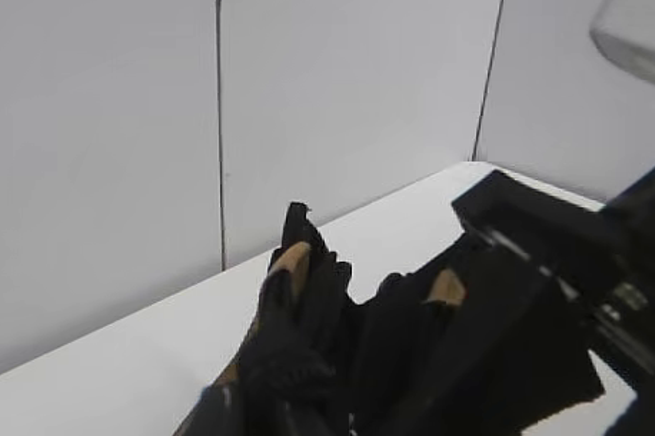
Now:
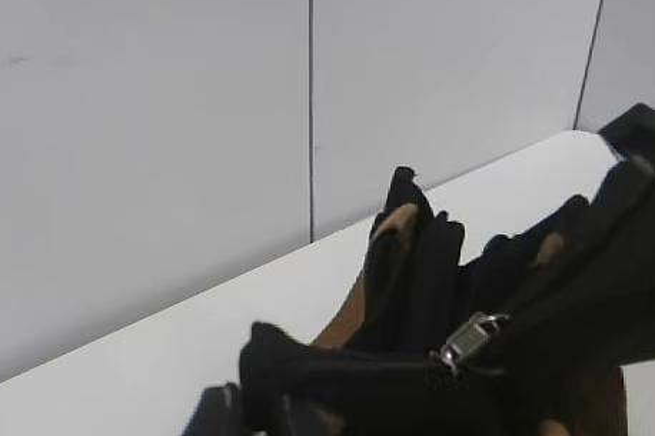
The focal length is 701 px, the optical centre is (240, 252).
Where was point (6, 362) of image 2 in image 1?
out of view
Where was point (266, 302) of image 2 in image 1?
[174, 334]
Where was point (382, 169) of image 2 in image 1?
[291, 197]
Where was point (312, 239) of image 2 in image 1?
[224, 266]
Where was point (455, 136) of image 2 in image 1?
[361, 165]
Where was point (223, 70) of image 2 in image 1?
[127, 96]
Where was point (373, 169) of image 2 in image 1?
[284, 196]
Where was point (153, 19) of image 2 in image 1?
[51, 41]
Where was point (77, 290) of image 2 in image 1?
out of view
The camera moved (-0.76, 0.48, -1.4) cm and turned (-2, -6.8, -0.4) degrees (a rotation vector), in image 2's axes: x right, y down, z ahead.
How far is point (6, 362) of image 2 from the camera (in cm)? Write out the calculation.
Same point in image 1: out of view, so can't triangulate
Estimated depth ~ 54.6 cm
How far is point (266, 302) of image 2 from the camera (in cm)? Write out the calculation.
Same point in image 1: (174, 334)
Lens distortion: small
Without the rotation = (174, 334) rotated by (2, 6.8, 0.4) degrees = (257, 309)
Disparity in x = 257 - 266 = -9 px, too small to triangulate
Estimated depth ~ 58.4 cm
